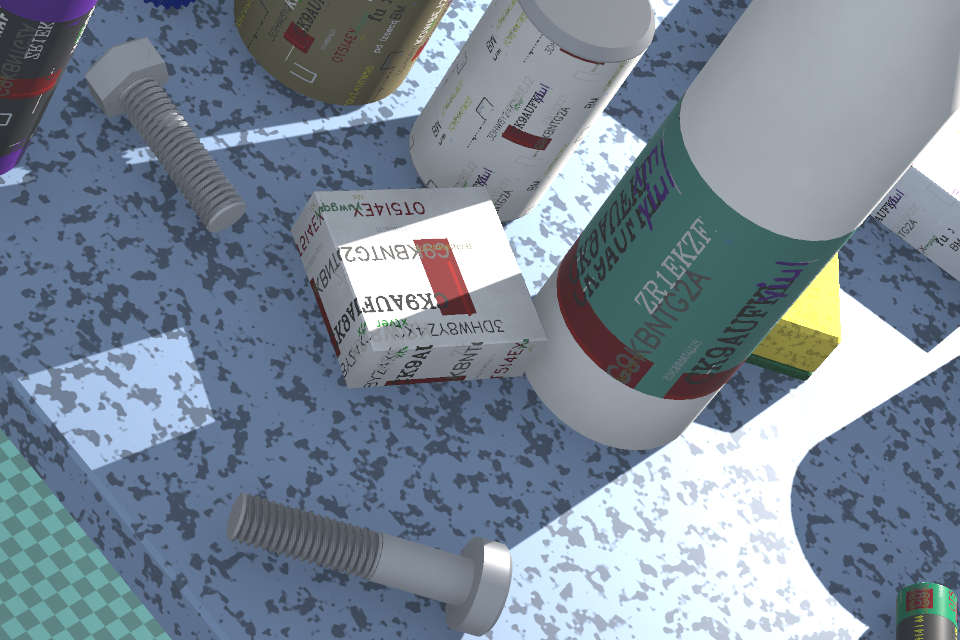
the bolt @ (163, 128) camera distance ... 1.20 m
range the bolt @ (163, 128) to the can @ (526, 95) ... 0.15 m
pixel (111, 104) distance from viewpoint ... 1.22 m
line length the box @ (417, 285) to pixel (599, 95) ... 0.11 m
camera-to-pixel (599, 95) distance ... 1.22 m
